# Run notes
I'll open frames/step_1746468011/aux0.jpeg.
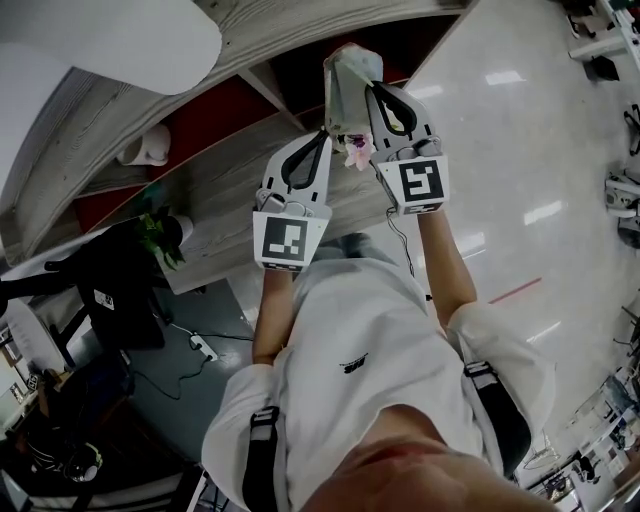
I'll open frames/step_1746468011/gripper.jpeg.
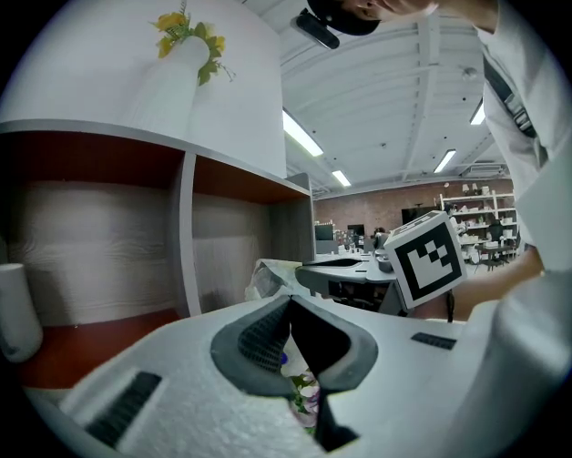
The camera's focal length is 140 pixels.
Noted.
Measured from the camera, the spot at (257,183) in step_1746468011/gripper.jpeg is 0.213 m away.
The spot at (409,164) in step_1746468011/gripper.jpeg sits 2.499 m from the camera.
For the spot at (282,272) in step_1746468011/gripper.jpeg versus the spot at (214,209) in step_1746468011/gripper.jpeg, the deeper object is the spot at (214,209) in step_1746468011/gripper.jpeg.
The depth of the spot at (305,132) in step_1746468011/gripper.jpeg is 1.545 m.
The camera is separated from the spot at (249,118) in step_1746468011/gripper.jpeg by 0.328 m.
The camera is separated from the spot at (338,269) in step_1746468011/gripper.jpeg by 0.152 m.
